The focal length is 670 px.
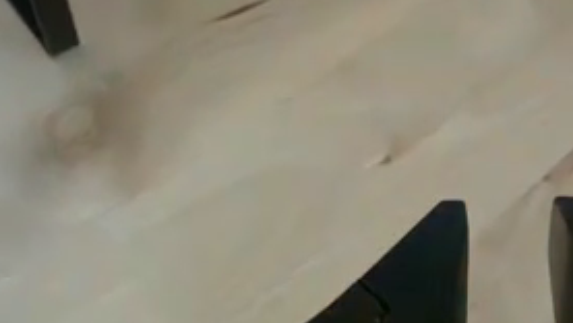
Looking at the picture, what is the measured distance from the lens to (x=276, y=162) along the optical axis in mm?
273

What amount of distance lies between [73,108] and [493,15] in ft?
0.619

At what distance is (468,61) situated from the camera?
30.1 centimetres

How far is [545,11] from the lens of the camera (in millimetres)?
317

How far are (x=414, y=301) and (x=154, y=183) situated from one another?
0.203 m

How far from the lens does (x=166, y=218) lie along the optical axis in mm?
260

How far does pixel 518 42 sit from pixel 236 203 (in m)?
0.155

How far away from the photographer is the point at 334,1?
11.77 inches

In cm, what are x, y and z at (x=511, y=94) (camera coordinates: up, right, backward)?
(3.1, 10.5, -29.9)

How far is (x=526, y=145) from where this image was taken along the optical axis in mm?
293

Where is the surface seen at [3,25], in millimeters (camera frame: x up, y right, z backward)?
(51, -103, -273)

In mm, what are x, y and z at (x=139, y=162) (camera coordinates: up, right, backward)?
(0, -52, -265)

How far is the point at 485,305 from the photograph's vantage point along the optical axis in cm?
26.7

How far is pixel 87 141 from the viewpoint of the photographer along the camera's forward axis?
0.867 feet

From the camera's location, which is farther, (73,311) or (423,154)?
(423,154)

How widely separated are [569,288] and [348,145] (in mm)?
197

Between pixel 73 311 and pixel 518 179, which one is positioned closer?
pixel 73 311

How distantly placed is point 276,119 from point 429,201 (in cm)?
7.2

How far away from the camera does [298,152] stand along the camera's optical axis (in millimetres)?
275

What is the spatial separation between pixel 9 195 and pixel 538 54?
230 mm
